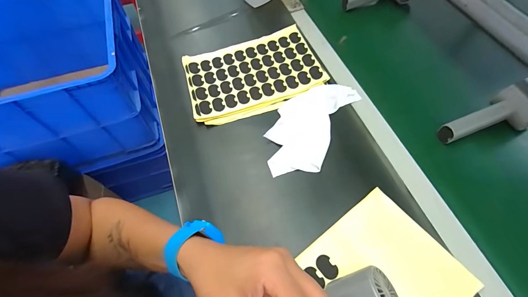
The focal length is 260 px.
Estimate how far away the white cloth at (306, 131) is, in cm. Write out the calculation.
Edge pixels: (329, 84), (276, 177)
True size ≈ 16.6 cm
Apparent size = √((329 − 276)² + (177 − 84)²) = 107 px
Distance = focal length × true size ÷ apparent size = 260 × 16.6 ÷ 107 = 40.3 cm
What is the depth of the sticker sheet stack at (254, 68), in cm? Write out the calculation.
Edge pixels: (192, 112), (327, 73)
True size ≈ 25.3 cm
Apparent size = √((327 − 192)² + (112 − 73)²) = 141 px
Distance = focal length × true size ÷ apparent size = 260 × 25.3 ÷ 141 = 46.7 cm
